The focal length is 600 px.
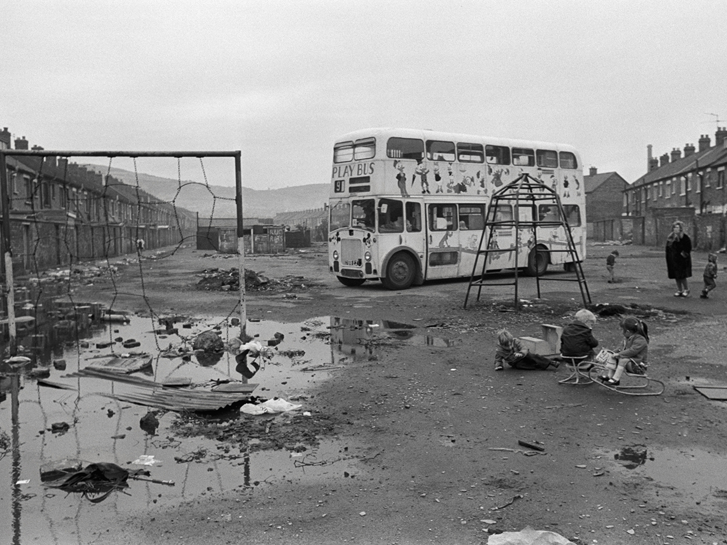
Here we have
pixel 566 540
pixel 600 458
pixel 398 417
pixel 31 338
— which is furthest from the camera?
pixel 31 338

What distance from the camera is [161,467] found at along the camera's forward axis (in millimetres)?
5097

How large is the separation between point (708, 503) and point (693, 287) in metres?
14.8

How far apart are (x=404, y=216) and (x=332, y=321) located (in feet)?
20.2

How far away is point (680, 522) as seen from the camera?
396 cm

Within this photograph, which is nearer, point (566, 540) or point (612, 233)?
point (566, 540)

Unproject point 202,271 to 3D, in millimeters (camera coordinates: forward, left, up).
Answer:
(27874, 7488, 56)

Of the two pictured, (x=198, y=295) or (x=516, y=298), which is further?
(x=198, y=295)

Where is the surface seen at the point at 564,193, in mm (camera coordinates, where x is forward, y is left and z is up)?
(22292, -7582, 2962)

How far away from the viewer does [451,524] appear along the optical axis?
157 inches

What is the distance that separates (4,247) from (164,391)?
15.7 ft

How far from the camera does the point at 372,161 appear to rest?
57.6ft

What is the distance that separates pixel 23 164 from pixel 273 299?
3093 cm

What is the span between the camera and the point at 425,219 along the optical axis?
18.6 m

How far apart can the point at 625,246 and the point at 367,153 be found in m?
38.7

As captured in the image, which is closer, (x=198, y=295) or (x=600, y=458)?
(x=600, y=458)

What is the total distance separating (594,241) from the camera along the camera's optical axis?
63597 millimetres

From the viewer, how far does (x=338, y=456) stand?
5.29 meters

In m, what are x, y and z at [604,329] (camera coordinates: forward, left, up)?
(11.09, -4.51, -1.07)

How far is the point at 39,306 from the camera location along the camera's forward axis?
52.3 ft

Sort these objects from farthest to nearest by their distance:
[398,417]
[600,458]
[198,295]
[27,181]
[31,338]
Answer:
[27,181] > [198,295] > [31,338] > [398,417] > [600,458]

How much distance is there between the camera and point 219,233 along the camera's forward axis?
162 feet

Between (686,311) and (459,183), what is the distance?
8.44 m
